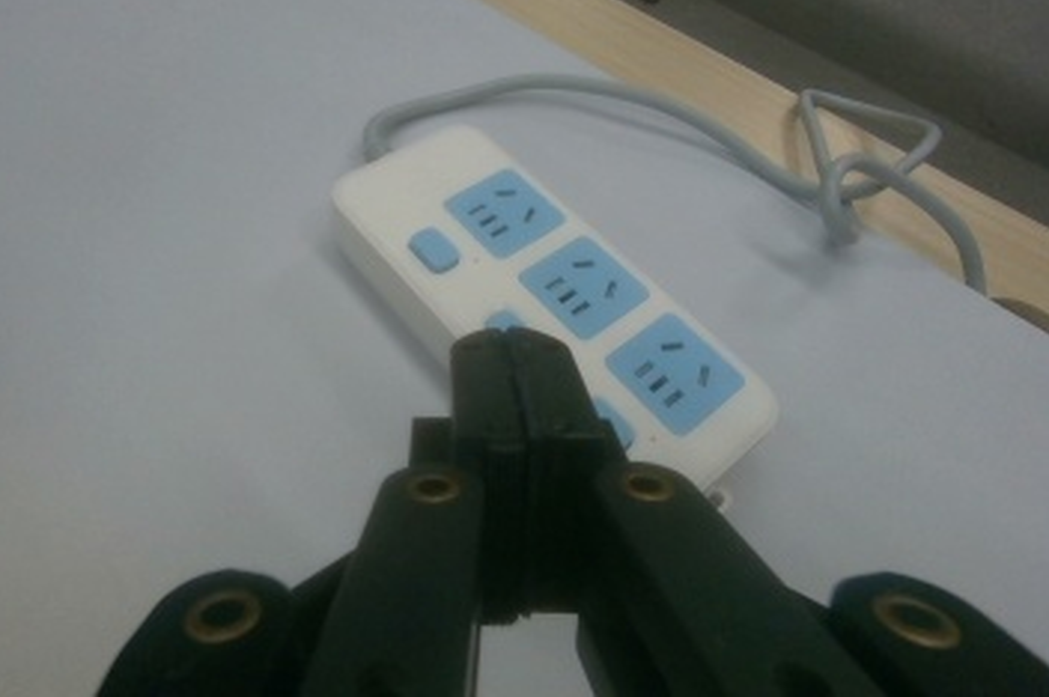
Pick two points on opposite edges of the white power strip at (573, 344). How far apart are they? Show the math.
Actual size ~ 16.5 cm
Endpoints: (370, 164), (720, 475)
Apparent size = sqrt((720 - 370)**2 + (475 - 164)**2) = 468 px
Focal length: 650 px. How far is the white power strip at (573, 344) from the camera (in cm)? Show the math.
Distance from the camera = focal length * actual size / apparent size = 650 * 16.5 / 468 = 22.9 cm
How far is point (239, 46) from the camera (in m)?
0.33
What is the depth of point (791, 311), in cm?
26.3
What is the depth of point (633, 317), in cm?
21.8
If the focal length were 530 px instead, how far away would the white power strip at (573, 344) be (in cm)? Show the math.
Distance from the camera = focal length * actual size / apparent size = 530 * 16.5 / 468 = 18.7 cm
